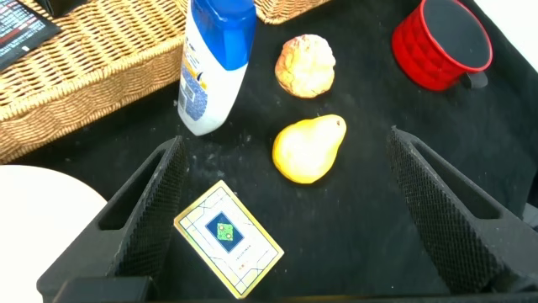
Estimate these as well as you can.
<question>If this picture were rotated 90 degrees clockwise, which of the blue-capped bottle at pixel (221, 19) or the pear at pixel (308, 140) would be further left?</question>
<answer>the pear</answer>
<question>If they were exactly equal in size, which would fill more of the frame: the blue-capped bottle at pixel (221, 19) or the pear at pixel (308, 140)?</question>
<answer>the blue-capped bottle</answer>
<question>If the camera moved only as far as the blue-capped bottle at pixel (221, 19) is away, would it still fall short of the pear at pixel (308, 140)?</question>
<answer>yes</answer>
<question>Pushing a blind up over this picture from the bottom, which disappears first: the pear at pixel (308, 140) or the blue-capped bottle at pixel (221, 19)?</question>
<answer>the pear</answer>
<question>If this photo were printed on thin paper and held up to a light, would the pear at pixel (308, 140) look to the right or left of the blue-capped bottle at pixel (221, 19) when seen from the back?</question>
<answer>left</answer>
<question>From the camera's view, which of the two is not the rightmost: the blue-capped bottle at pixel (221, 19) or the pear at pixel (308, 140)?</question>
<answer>the blue-capped bottle</answer>
